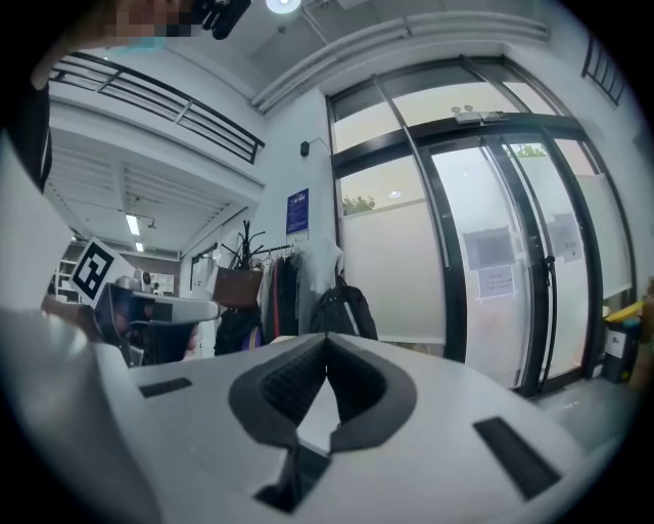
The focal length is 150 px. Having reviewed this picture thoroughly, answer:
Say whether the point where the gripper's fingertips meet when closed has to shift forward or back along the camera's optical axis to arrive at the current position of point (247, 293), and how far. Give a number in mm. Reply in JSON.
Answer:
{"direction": "forward", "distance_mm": 883}

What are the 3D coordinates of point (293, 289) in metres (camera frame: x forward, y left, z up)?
(1.018, 0.219, -0.202)

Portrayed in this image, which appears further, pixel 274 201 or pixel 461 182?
pixel 274 201

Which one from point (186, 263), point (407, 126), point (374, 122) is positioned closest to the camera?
point (407, 126)

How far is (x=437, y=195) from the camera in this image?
109.2 centimetres

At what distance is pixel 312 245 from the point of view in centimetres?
119.9

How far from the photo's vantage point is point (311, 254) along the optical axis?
3.897ft

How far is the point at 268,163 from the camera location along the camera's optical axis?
2.063m

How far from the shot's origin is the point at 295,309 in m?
0.981

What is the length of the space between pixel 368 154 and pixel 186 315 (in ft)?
6.241

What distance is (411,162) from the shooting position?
132.2 centimetres

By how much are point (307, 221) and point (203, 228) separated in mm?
3249

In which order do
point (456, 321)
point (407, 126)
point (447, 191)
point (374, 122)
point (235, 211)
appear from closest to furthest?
point (456, 321) → point (447, 191) → point (407, 126) → point (374, 122) → point (235, 211)

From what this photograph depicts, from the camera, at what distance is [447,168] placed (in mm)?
1090

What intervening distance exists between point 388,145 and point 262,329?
2049 mm

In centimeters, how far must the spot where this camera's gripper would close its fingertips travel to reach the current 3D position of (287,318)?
97.3

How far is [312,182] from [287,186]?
371 millimetres

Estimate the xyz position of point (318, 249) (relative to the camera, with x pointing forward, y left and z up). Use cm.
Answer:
(115.9, 6.0, 7.6)

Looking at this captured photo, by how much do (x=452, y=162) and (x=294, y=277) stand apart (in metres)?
1.742

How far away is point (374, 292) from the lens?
4.467ft

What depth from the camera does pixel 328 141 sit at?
1.763m

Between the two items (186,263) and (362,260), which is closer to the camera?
(362,260)

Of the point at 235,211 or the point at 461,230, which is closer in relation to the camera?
the point at 461,230

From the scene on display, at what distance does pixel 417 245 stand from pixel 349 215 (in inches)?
29.59

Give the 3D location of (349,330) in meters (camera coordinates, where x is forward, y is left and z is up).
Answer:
(0.796, -0.130, -0.388)

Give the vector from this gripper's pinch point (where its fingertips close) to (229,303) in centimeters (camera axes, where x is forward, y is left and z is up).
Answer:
(81.9, 64.9, -24.7)

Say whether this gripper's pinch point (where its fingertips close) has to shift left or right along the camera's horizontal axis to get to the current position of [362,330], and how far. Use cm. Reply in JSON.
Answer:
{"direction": "right", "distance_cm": 21.6}
